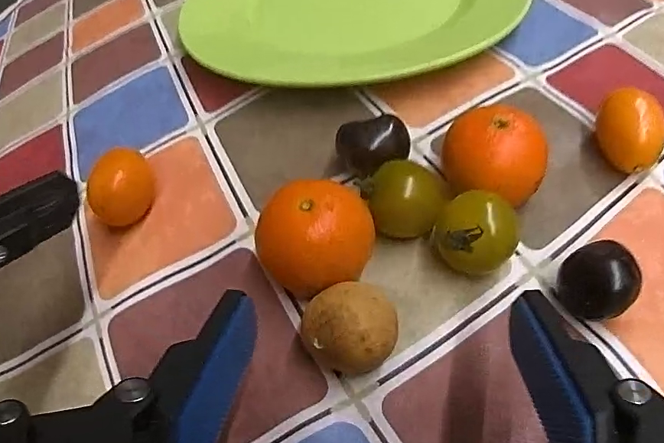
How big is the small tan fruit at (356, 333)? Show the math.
True span: about 2.7 cm
Opposite edges: (319, 293), (383, 361)
Span in pixels = sqrt((383 - 319)^2 + (361 - 293)^2) = 93 px
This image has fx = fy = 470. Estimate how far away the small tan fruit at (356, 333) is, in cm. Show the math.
Distance = focal length * true span / span in pixels = 470 * 2.7 / 93 = 13.6 cm
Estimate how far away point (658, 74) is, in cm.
23.0
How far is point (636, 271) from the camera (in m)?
0.135
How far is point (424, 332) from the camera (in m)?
0.149
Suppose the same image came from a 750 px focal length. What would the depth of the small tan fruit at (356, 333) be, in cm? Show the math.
Distance = focal length * true span / span in pixels = 750 * 2.7 / 93 = 21.8 cm
